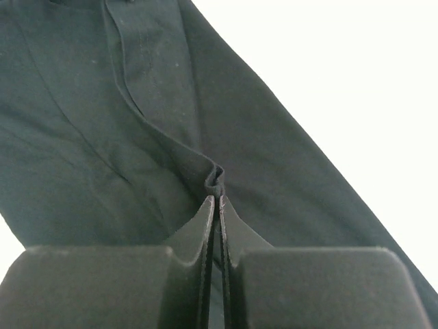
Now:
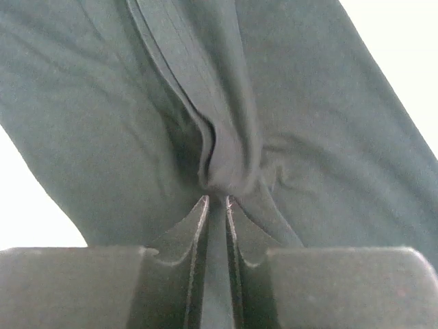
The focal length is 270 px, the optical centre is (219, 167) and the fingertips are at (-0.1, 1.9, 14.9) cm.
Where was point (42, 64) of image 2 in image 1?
[19, 144]
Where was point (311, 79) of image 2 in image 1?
[241, 133]
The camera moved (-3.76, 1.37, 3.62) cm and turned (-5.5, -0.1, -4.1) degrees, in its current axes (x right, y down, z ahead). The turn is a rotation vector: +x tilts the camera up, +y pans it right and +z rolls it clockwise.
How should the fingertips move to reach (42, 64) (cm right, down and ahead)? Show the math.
In image 1: (19, 144)
Lens distortion: small
Corrected for the turn = (19, 144) rotated by (5.5, 0.1, 4.1) degrees = (20, 103)
Shift in y = 103 - 64 = 39 px
Pixels from centre = 103 - 167 = -64 px
Depth = (focal length * move down - pixels from centre * move ahead) / shift = (270 * 1.37 - (-64) * 3.62) / 39 = (369.9 - (-231.68)) / 39 = 601.58 / 39 = 15.4 cm
Right of the camera: about -10.3 cm
Down from the camera: about -6.0 cm
Offset = (right, down, depth) - fingertips = (-10.3, -6.0, 15.4) - (-0.1, 1.9, 14.9) = (-10.2, -7.9, 0.5) cm
Would the fingertips close on that exact spot? no
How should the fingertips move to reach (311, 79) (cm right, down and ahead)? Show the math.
In image 1: (241, 133)
Lens distortion: small
Corrected for the turn = (241, 133) rotated by (5.5, 0.1, 4.1) degrees = (245, 108)
Shift in x = 245 - 311 = -66 px
Pixels from centre = 245 - 219 = 26 px
Depth = (focal length * move right - pixels from centre * move ahead) / shift = (270 * (-3.76) - 26 * 3.62) / (-66) = (-1015.2 - 94.12) / (-66) = -1109.32 / (-66) = 16.8 cm
Right of the camera = (x - centre x) * depth / focal length = (311 - 219) * 16.8 / 270 = 5.7 cm
Down from the camera = (y - centre y) * depth / focal length = (79 - 167) * 16.8 / 270 = -5.5 cm
Offset = (right, down, depth) - fingertips = (5.7, -5.5, 16.8) - (-0.1, 1.9, 14.9) = (5.8, -7.4, 1.9) cm
Would the fingertips close on that exact spot? no
